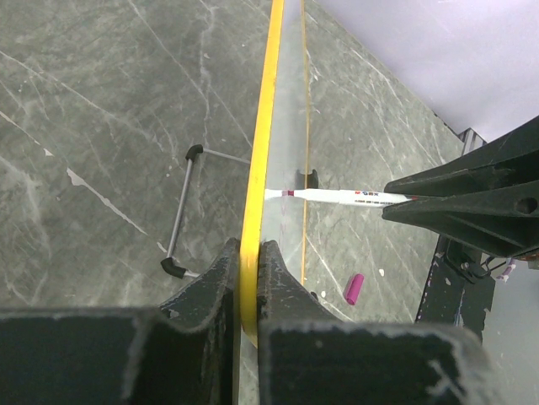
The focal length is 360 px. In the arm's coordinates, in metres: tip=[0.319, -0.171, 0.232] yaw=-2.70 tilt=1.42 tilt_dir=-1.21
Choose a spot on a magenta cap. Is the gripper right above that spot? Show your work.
Magenta cap: pixel (355, 282)
Spot straight below the gripper: (254, 247)
Gap right in the image ≈ 0.239 m
Gap up in the image ≈ 0.083 m (measured parallel to the ground, though from here the point appears below the landing spot)
Image right, in the arm's axes = (cos(yaw), sin(yaw)) = (cos(-2.70), sin(-2.70)) = (-0.904, -0.427)
Image up, in the arm's axes = (-sin(yaw), cos(yaw)) = (0.427, -0.904)
Move = gap right × image right + gap up × image up = 0.239 × (-0.904, -0.427) + 0.083 × (0.427, -0.904) = (-0.181, -0.177) m
New position = tip + move = (0.319, -0.171) + (-0.181, -0.177) = (0.138, -0.348) m
Distance to move = √((-0.181)² + (-0.177)²) = 0.253 m
Lined up (within 0.02 m)? 0.253 ≥ 0.02, so no
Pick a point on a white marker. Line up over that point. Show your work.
White marker: pixel (348, 197)
Spot straight below the gripper: (254, 247)
Gap right in the image ≈ 0.078 m
Gap up in the image ≈ 0.059 m
Image right, in the arm's axes = (cos(yaw), sin(yaw)) = (cos(-2.70), sin(-2.70)) = (-0.904, -0.427)
Image up, in the arm's axes = (-sin(yaw), cos(yaw)) = (0.427, -0.904)
Move = gap right × image right + gap up × image up = 0.078 × (-0.904, -0.427) + 0.059 × (0.427, -0.904) = (-0.045, -0.087) m
New position = tip + move = (0.319, -0.171) + (-0.045, -0.087) = (0.274, -0.258) m
Distance to move = √((-0.045)² + (-0.087)²) = 0.098 m
Lined up already (within 0.02 m)? 0.098 ≥ 0.02, so no
